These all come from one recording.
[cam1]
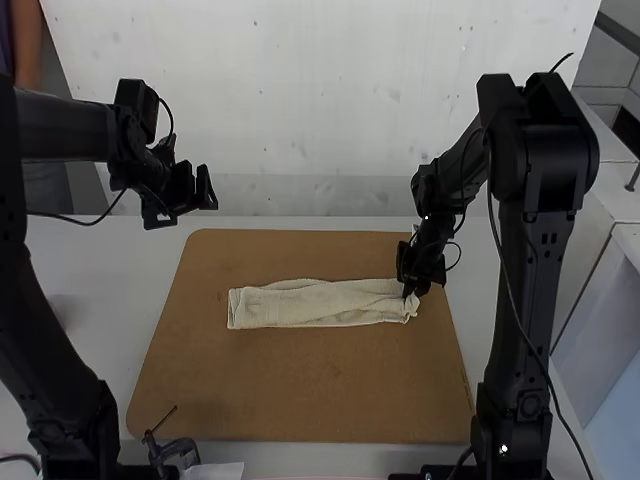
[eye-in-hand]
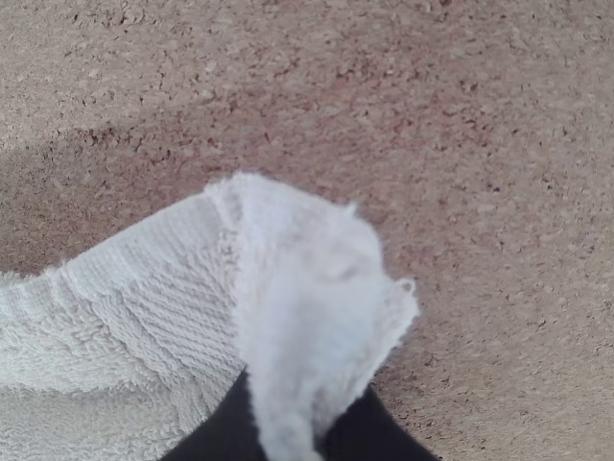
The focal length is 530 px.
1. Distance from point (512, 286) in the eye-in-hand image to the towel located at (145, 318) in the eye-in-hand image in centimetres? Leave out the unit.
7.1
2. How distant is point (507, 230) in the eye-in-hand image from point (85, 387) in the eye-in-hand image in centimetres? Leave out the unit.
9.8
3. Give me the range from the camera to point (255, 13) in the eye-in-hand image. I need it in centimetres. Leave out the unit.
8.1
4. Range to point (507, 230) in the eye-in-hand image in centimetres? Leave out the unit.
8.8
